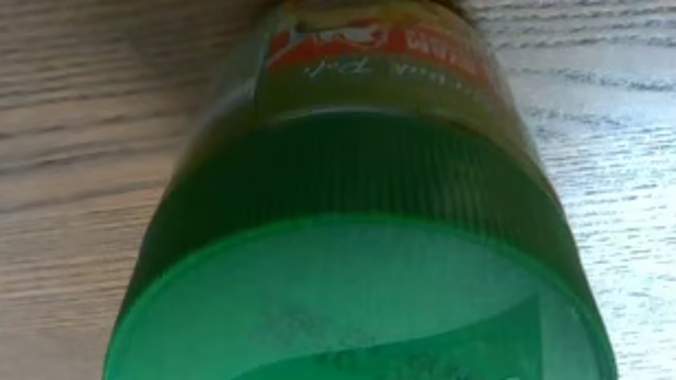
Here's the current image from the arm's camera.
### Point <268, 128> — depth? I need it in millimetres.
About 94 mm

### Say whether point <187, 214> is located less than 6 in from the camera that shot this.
Yes

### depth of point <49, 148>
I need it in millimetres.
About 171 mm

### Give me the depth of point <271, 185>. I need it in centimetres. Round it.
About 8 cm

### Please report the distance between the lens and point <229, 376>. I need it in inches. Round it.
About 4 in

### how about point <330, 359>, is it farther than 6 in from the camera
No

